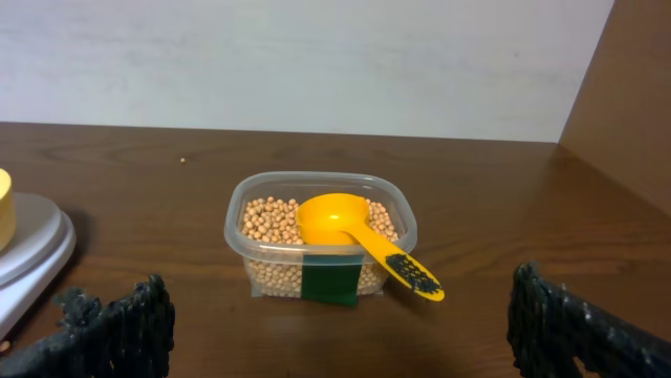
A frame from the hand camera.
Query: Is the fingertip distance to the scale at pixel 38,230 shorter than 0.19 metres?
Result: No.
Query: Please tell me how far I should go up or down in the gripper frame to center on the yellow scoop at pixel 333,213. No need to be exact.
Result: The gripper should go 0.08 metres down.
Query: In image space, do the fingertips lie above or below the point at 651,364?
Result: In the photo, the fingertips are above the point at 651,364.
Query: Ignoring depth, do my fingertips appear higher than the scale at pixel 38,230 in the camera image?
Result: No.
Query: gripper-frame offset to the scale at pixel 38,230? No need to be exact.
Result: Move the gripper 0.26 metres left, 0.09 metres down and 0.18 metres forward.
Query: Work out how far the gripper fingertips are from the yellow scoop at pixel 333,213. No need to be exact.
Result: Looks like 0.21 metres.
